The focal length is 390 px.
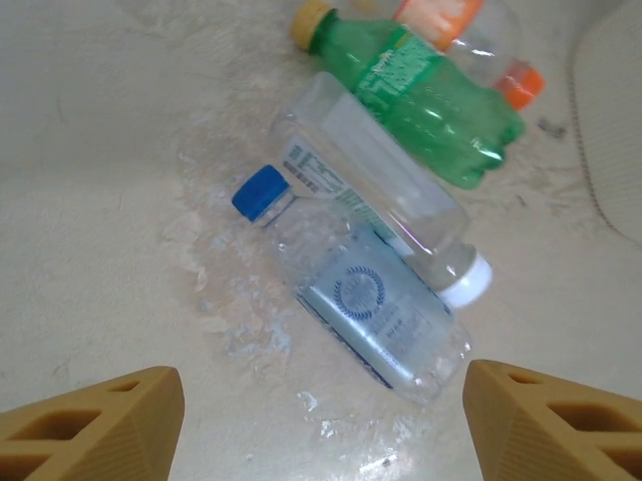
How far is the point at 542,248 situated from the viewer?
0.311 metres

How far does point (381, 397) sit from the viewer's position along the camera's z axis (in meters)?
0.264

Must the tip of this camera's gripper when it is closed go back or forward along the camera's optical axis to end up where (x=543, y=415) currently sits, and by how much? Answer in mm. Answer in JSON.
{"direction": "back", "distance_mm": 29}

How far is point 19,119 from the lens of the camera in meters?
0.225

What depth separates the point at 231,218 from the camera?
25.0cm

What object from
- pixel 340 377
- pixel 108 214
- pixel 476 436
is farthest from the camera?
pixel 340 377

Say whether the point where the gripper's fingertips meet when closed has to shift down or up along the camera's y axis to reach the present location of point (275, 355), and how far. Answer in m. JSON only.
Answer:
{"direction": "down", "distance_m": 0.040}

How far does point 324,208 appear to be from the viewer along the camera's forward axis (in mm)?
219

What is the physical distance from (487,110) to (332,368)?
18.9 cm

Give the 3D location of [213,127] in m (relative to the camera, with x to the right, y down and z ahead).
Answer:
(-0.067, -0.072, 0.253)

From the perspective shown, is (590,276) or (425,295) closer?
(425,295)

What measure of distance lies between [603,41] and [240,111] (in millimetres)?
292

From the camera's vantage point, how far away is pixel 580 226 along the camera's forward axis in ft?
1.061

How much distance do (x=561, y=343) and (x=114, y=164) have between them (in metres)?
0.348

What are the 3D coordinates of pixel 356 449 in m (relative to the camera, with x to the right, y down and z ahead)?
(0.026, 0.139, 0.256)

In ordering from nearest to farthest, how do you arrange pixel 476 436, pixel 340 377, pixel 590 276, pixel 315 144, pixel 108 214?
1. pixel 476 436
2. pixel 315 144
3. pixel 108 214
4. pixel 340 377
5. pixel 590 276

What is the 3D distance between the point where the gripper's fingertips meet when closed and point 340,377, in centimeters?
17.5

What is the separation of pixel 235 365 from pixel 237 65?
19.6cm

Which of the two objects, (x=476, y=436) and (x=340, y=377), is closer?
(x=476, y=436)

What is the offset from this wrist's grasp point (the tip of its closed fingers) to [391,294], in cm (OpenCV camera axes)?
(4.0, -0.3, 12.1)

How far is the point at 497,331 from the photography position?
293 millimetres

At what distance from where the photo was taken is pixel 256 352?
0.246 m

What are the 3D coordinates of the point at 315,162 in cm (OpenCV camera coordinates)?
(-0.1, -4.2, 21.7)

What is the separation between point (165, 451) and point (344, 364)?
0.186 m

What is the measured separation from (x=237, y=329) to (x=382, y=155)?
137 mm

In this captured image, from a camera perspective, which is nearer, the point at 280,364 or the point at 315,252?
the point at 315,252

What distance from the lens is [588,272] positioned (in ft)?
1.053
